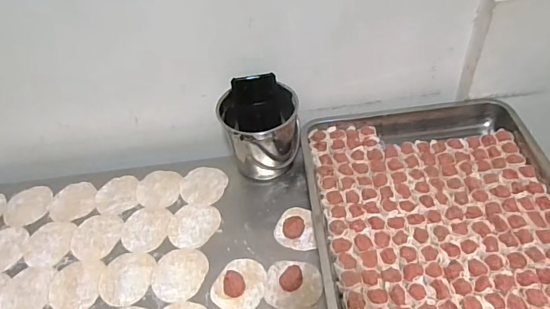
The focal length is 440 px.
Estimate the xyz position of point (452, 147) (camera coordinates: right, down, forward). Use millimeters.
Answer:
(311, -13, 753)

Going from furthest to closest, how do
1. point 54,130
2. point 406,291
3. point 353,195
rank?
point 54,130 → point 353,195 → point 406,291

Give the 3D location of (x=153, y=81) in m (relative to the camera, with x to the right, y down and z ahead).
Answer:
(-0.213, -0.128, 0.772)

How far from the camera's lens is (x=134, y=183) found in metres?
0.794

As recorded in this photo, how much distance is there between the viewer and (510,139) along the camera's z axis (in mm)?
750

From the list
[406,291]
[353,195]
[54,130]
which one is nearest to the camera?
[406,291]

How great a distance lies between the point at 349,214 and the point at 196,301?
26.2cm

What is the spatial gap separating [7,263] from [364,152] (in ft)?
2.011

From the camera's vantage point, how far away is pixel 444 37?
0.742 meters

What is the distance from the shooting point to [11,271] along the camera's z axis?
697mm

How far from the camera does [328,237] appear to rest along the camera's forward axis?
25.73 inches

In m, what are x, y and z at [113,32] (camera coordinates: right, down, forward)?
(-0.261, -0.198, 0.717)

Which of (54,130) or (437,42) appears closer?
(437,42)

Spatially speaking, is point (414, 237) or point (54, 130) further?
point (54, 130)

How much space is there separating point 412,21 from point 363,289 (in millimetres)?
439

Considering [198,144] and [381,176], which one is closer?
[381,176]

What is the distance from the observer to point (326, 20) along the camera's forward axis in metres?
0.716

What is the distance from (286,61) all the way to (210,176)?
24.4cm

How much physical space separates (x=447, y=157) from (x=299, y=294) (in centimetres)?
34.3

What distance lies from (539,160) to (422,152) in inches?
7.29

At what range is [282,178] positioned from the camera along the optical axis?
0.780 meters

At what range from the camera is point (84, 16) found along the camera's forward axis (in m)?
0.702

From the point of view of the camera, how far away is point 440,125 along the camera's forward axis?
2.838 ft
